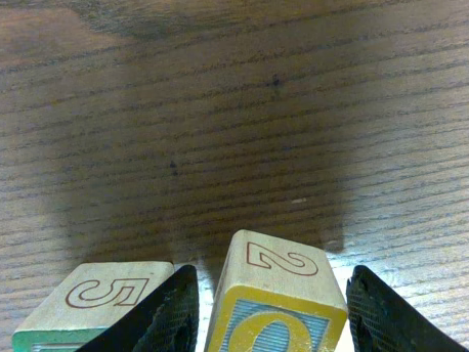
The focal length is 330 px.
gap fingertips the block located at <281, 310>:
1.7 cm
